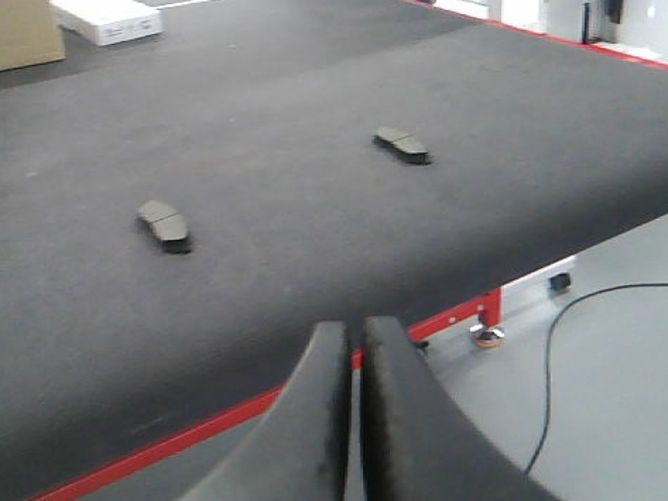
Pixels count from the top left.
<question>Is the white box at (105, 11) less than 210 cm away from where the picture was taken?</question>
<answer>Yes</answer>
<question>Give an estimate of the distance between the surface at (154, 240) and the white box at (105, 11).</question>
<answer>Roughly 97.1 cm</answer>
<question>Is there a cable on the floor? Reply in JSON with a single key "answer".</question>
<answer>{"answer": "yes"}</answer>
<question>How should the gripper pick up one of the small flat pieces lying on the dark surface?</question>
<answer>Come down from above and close the fingers gently across its narrow sides.</answer>
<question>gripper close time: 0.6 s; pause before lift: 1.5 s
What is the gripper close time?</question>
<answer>The gripper close time is 0.6 s.</answer>
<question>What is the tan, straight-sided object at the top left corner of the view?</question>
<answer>It looks like a cardboard box.</answer>
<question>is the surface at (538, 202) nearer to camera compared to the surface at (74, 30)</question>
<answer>Yes</answer>
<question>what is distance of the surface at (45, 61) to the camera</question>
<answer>Roughly 135.8 cm</answer>
